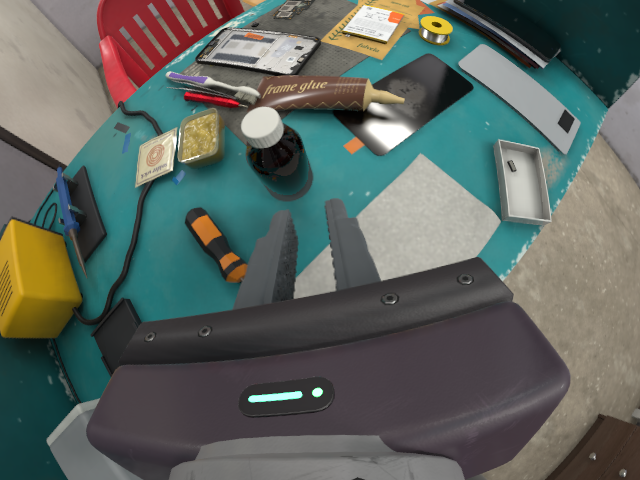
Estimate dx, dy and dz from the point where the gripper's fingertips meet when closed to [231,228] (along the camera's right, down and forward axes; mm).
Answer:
(-76, 1, 69)

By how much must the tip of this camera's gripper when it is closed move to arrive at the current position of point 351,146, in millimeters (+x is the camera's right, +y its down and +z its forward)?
(35, -76, 72)

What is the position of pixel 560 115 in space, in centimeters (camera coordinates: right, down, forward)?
(29.4, -15.2, 23.6)

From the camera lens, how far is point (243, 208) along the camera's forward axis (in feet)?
0.844

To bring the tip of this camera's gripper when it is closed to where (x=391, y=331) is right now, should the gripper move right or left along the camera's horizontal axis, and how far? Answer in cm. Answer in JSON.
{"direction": "right", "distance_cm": 2.1}

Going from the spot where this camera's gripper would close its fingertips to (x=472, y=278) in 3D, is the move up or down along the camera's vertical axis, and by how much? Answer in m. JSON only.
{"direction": "down", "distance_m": 0.022}

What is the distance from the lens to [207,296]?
24.3 cm

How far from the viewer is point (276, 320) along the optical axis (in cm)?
7.1

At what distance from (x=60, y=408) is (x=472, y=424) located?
421mm

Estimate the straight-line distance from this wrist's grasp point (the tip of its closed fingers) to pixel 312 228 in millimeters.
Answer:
60

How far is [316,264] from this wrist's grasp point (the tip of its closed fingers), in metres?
0.060

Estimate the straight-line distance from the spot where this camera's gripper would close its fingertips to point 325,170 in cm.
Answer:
8.8

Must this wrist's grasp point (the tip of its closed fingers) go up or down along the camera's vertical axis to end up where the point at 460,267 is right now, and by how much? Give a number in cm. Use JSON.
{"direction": "down", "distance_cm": 2.0}

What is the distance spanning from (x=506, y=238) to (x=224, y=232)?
0.856ft

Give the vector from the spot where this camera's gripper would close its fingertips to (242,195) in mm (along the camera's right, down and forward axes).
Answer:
(-67, -30, 75)

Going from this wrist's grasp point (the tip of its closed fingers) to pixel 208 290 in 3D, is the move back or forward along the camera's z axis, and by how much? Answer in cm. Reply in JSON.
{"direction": "forward", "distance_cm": 5.8}

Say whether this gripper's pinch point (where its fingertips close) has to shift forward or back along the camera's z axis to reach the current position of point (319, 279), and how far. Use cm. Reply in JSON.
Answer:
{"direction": "forward", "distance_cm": 4.8}

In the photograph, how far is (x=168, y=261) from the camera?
25.5 centimetres

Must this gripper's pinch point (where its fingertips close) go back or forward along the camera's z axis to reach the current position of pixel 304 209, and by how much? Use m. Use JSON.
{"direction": "forward", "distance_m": 0.064}

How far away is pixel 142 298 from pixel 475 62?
464 millimetres
